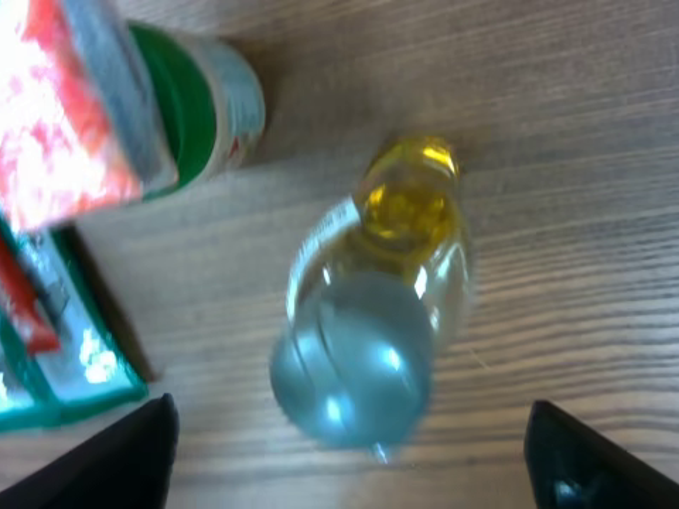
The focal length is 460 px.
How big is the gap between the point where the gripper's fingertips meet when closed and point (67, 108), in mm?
118

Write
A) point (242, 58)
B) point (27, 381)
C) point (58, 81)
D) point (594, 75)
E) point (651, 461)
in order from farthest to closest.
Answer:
point (27, 381), point (651, 461), point (242, 58), point (594, 75), point (58, 81)

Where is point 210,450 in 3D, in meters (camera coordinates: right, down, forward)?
(-0.091, 0.138, 0.325)

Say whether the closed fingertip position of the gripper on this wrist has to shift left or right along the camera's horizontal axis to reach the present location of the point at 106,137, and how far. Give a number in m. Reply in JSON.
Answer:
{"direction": "left", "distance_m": 0.071}

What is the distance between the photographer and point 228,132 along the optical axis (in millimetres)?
187

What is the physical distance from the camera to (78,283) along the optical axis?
0.921ft

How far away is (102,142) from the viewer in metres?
0.136

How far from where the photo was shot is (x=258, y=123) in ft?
0.712

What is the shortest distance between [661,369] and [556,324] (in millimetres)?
60

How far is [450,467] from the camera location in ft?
0.941

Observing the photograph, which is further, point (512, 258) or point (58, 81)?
point (512, 258)

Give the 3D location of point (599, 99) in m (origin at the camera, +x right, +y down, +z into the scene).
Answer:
(0.116, -0.069, 0.200)

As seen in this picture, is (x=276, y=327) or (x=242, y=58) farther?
(x=276, y=327)

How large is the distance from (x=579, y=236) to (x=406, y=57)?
121 mm

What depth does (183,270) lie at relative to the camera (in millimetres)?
276

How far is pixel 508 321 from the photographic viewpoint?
245mm

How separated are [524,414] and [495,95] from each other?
17.9cm

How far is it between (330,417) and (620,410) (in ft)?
0.786

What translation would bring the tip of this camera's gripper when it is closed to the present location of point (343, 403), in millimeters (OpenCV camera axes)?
(-1, -9, -17)

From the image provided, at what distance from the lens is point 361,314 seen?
0.079 metres

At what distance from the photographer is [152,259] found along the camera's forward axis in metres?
0.278

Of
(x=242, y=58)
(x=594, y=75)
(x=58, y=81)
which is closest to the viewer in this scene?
(x=58, y=81)

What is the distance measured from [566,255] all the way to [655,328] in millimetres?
62

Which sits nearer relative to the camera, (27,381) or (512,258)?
(512,258)

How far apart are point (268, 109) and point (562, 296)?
0.179 m

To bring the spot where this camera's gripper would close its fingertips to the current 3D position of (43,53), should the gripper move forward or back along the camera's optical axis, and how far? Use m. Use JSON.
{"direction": "forward", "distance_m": 0.034}

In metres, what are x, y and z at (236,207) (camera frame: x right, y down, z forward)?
(-0.056, -0.026, 0.254)
